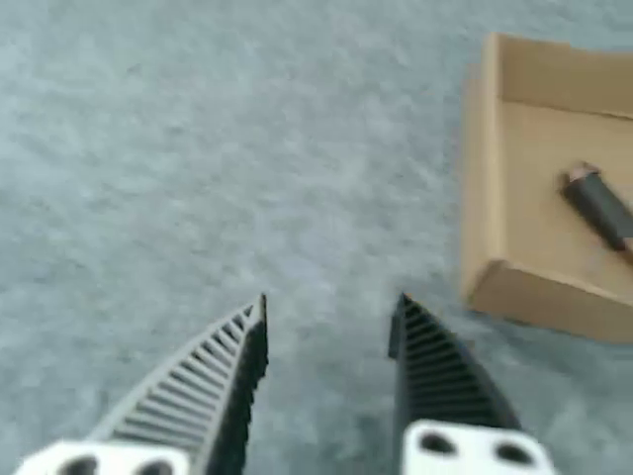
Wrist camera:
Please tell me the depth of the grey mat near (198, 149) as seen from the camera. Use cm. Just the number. 22.6
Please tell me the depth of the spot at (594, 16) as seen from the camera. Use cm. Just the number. 29.5
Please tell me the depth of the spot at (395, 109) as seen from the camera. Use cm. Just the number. 24.6
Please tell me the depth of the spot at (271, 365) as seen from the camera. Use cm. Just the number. 17.3
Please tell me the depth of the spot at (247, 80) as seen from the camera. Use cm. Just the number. 25.1
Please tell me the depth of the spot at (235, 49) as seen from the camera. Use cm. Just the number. 26.2
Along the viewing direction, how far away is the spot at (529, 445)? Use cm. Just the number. 7.4
